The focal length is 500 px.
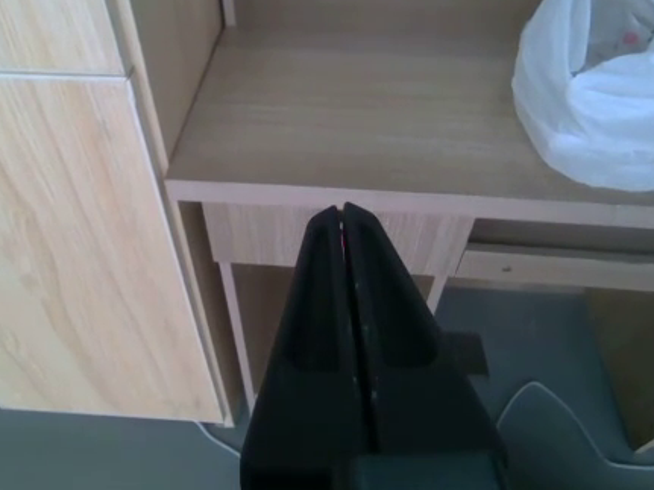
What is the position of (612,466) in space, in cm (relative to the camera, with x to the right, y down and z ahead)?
(53.2, 41.4, 96.9)

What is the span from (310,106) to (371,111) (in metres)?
0.066

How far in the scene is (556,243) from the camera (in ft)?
1.820

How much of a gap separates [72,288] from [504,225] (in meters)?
0.503

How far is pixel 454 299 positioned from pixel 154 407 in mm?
692

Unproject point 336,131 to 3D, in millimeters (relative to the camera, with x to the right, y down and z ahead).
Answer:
(10, -117, 521)

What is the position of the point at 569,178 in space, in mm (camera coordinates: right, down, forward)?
(230, -63, 490)

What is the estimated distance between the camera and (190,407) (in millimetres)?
843

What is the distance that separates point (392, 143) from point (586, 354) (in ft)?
2.734

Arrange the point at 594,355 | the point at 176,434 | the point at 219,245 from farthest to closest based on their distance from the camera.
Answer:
the point at 594,355 → the point at 176,434 → the point at 219,245

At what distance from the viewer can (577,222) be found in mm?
480

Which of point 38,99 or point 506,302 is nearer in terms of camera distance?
point 38,99

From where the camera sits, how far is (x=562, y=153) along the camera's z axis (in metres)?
0.472

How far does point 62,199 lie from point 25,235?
86mm

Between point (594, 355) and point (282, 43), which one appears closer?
point (282, 43)

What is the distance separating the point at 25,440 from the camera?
910mm

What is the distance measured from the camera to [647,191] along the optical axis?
0.482 meters

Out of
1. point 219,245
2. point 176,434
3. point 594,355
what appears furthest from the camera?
point 594,355

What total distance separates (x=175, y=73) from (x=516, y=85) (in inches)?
13.35

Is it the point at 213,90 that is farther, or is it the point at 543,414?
the point at 543,414

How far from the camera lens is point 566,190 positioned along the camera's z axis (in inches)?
18.89

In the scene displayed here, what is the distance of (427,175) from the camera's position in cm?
48.2

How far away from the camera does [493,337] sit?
1.117 metres
